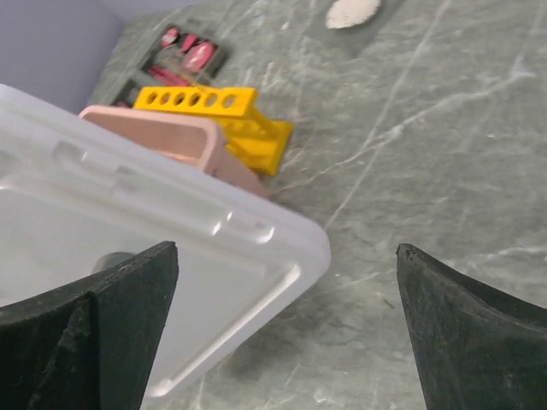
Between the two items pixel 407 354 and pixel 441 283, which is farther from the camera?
pixel 407 354

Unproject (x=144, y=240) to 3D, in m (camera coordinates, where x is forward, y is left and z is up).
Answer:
(0.208, 0.070, -0.019)

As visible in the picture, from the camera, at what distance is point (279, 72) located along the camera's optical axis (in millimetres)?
570

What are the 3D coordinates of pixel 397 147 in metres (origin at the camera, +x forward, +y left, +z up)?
(0.421, -0.145, 0.067)

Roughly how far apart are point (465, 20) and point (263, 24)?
33.2cm

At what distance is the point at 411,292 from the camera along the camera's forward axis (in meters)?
0.12

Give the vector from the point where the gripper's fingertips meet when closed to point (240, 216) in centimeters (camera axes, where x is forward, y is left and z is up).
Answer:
(5.1, 2.2, 1.2)

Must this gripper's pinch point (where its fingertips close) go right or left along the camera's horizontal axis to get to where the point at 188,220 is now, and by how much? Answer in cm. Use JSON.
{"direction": "left", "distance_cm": 4.9}

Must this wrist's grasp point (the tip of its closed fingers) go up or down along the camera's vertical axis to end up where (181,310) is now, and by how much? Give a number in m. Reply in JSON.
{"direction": "down", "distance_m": 0.052}

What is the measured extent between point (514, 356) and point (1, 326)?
91 mm

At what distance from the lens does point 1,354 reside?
6.5 cm

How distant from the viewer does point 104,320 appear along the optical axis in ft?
0.32

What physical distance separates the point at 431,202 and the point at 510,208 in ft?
0.24

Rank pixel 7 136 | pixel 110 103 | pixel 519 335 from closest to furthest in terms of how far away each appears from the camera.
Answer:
pixel 519 335 < pixel 7 136 < pixel 110 103

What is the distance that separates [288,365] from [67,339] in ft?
1.17

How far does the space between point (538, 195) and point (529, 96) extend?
10.9cm

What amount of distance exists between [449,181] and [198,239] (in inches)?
11.17

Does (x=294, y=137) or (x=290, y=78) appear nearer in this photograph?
(x=294, y=137)

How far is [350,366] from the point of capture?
36.6cm

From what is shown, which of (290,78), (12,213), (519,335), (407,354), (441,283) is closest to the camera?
(519,335)

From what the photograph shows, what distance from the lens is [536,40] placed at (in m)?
0.38

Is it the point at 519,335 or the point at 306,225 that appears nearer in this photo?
the point at 519,335

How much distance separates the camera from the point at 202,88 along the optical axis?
499 millimetres

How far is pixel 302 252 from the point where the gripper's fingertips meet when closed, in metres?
0.07

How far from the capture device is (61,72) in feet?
2.80

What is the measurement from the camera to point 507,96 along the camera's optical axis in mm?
373

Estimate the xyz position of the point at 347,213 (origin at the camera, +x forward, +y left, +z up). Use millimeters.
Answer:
(427, -86, -10)
